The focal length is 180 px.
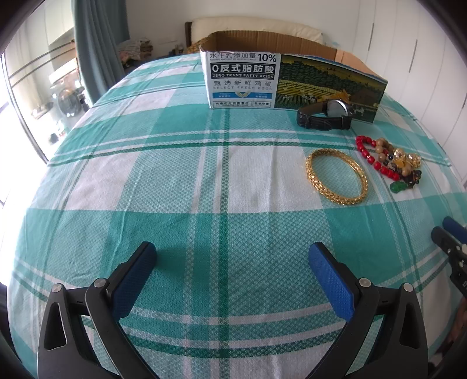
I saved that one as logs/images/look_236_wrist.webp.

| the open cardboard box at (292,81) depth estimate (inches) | 7.3 |
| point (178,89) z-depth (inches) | 10.7 |
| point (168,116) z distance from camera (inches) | 8.4 |
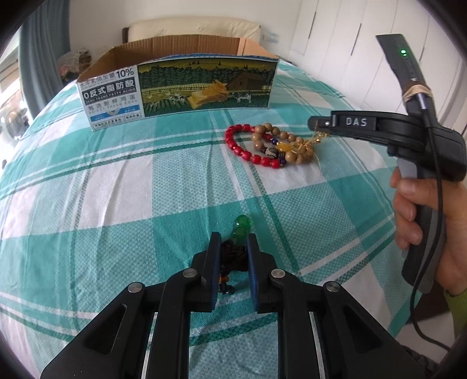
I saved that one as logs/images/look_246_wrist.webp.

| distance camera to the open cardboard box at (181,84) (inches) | 7.5 |
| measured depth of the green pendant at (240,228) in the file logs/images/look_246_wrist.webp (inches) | 5.2 |
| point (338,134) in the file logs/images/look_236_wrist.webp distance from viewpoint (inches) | 7.6 |
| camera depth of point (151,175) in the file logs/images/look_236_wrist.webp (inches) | 5.9 |
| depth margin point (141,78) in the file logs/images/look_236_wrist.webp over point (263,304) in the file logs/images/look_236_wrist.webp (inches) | 10.4 |
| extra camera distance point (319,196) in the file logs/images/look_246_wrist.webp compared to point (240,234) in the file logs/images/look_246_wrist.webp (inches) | 1.4 |
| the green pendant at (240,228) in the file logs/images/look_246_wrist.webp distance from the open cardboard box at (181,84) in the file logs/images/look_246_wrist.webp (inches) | 7.4 |
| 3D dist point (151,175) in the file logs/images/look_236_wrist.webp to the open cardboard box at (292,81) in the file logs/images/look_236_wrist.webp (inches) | 7.7 |
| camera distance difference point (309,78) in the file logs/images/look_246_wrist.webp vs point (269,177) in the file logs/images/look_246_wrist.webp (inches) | 10.8 |
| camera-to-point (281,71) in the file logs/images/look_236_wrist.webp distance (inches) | 6.9 |
